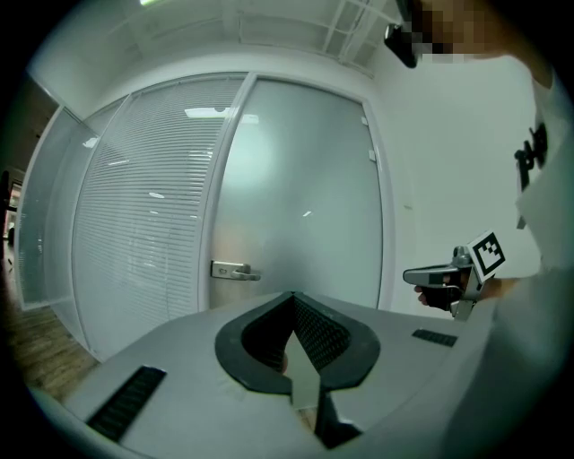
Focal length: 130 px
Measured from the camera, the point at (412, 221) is 62.8cm away.
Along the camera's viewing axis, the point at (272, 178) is 57.6cm out.
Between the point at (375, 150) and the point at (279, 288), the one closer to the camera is the point at (279, 288).
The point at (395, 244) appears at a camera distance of 59.7cm.
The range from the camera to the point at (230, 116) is 54.5cm.
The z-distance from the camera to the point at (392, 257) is 59.2cm.
